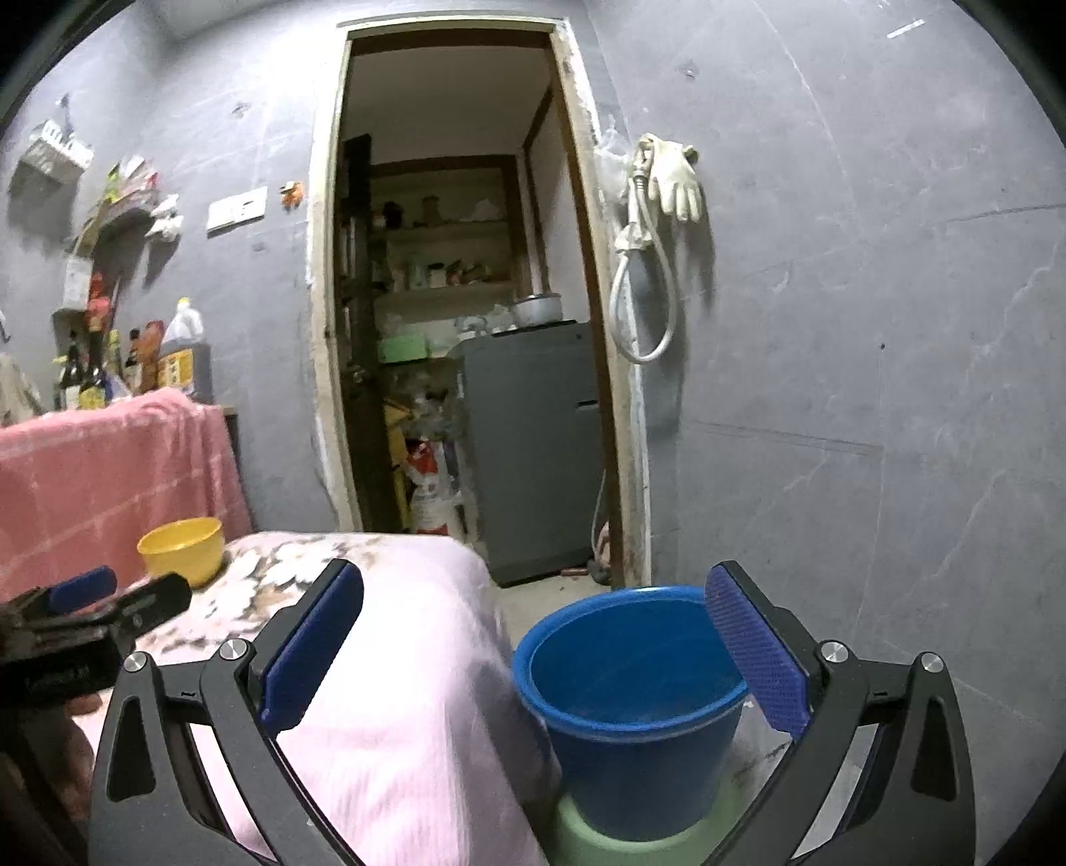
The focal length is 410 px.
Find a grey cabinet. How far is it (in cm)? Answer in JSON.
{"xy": [533, 453], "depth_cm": 131.1}
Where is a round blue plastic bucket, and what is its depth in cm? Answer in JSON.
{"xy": [633, 706], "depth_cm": 48.8}
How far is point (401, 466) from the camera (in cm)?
174.6
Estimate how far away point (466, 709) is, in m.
0.241
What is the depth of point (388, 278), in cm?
195.4
